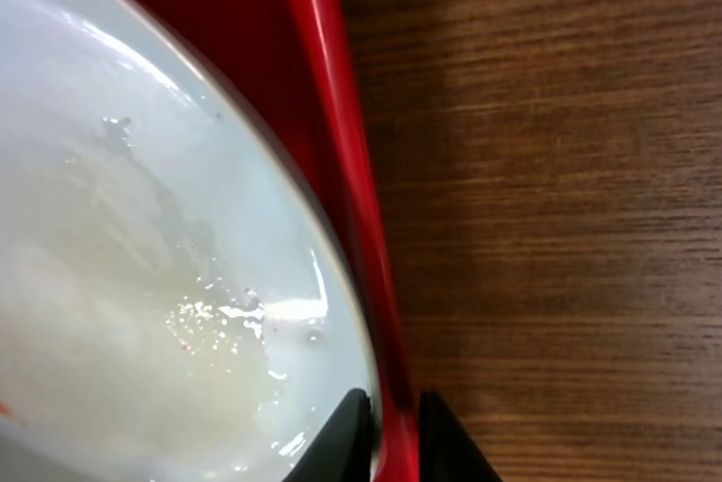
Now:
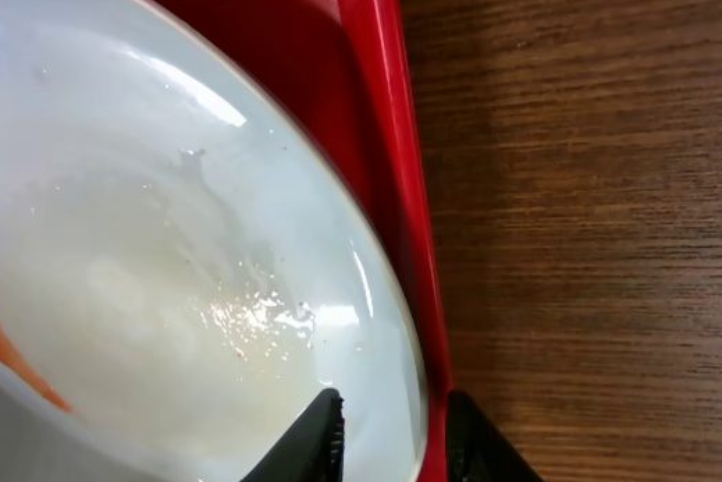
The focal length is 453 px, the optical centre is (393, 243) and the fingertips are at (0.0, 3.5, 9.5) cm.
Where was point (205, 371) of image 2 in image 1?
[151, 367]
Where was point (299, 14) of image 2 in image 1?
out of view
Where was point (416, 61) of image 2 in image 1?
[359, 14]
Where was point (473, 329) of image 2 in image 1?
[434, 313]
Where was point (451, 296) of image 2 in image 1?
[409, 279]
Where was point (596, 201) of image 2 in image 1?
[561, 169]
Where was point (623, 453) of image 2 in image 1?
[595, 441]
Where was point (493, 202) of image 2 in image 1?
[450, 173]
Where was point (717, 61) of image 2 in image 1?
[688, 9]
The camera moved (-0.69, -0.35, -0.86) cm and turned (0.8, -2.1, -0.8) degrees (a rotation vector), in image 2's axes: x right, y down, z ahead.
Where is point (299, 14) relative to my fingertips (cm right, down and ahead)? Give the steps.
Match in image 1: out of view, so can't triangulate
Estimated depth ≈ 8.7 cm
Right of the camera = (x - centre x) × depth / focal length = (299 - 393) × 8.7 / 453 = -1.8 cm
Down from the camera = (y - centre y) × depth / focal length = (14 - 243) × 8.7 / 453 = -4.4 cm
From the fingertips = (right, down, depth) - fingertips = (-1.8, -4.4, 8.7) - (0.0, 3.5, 9.5) = (-1.8, -7.9, -0.8) cm
Is that point where the fingertips would close? no
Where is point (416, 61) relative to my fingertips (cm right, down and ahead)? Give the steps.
Match in image 1: (359, 14)
Lens distortion: small
Without the rotation = (359, 14) rotated by (-0.8, 2.1, 0.8) degrees = (379, 22)
Disparity in y = 22 - 61 = -39 px
Pixels from centre = 22 - 243 = -221 px
Depth = (focal length × move down - pixels from centre × move ahead) / disparity = (453 × (-0.35) - (-221) × (-0.86)) / (-39) = (-158.55 - 190.06) / (-39) = -348.61 / (-39) = 8.9 cm
Right of the camera = (x - centre x) × depth / focal length = (416 - 393) × 8.9 / 453 = 0.5 cm
Down from the camera = (y - centre y) × depth / focal length = (61 - 243) × 8.9 / 453 = -3.6 cm
From the fingertips = (right, down, depth) - fingertips = (0.5, -3.6, 8.9) - (0.0, 3.5, 9.5) = (0.5, -7.1, -0.6) cm
Is that point where the fingertips would close? no
